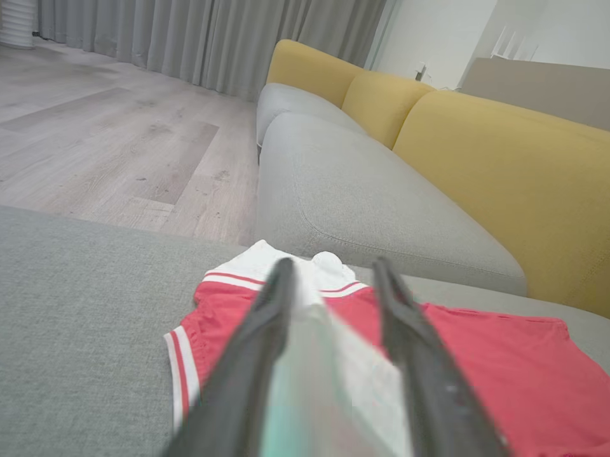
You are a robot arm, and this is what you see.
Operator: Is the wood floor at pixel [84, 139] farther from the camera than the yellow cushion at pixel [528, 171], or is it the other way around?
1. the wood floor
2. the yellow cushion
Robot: 1
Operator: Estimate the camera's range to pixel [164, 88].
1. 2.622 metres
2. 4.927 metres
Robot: 1
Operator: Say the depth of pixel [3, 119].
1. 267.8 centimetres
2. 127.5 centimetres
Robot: 2
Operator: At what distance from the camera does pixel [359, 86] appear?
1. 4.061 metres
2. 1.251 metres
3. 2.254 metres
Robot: 3
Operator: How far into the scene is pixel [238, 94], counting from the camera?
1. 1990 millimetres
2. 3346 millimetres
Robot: 2
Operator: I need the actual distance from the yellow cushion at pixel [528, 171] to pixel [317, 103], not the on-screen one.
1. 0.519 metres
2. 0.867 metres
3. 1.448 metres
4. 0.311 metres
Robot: 3
